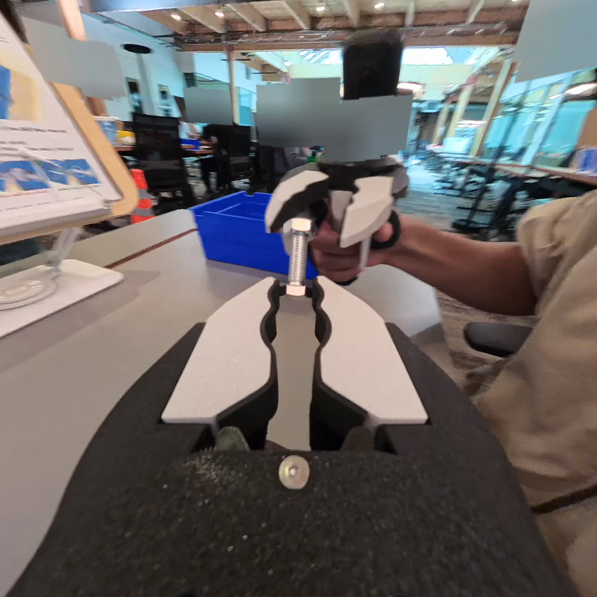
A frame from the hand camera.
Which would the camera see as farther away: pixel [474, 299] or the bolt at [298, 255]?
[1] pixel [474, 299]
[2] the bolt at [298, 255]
[1] pixel [474, 299]
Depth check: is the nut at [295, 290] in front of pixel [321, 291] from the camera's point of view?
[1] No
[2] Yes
[1] No
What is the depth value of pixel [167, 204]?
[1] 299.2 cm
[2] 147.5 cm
[1] 299.2 cm
